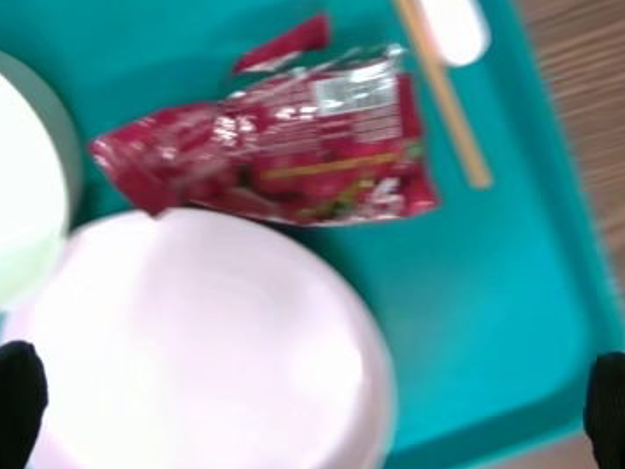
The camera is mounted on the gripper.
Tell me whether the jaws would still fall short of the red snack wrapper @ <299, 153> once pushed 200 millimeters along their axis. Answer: No
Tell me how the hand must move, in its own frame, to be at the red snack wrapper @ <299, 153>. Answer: 7 millimeters to the left, 25 millimeters down, 144 millimeters forward
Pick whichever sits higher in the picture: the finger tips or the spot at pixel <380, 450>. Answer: The finger tips
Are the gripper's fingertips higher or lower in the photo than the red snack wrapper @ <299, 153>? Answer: Lower
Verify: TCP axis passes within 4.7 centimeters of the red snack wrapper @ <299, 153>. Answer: Yes
